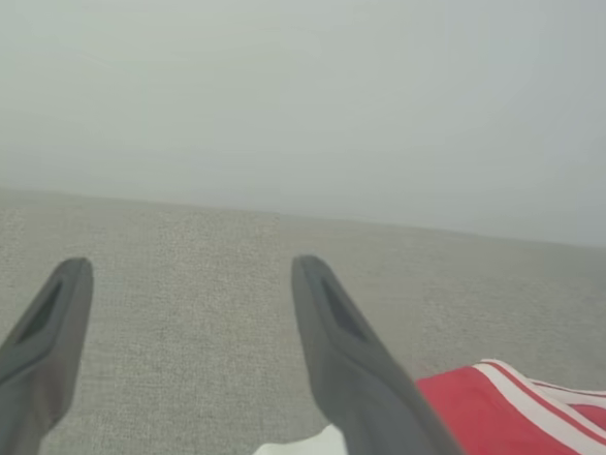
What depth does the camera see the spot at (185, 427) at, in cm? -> Approximately 23.2 centimetres.
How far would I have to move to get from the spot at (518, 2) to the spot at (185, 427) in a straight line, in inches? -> That's roughly 21.3 inches.
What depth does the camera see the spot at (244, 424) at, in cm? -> About 24.2 centimetres.
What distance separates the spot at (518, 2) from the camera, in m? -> The depth is 0.564 metres.
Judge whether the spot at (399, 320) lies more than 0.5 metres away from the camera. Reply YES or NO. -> NO.
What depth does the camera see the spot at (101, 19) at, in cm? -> Approximately 48.1 centimetres.
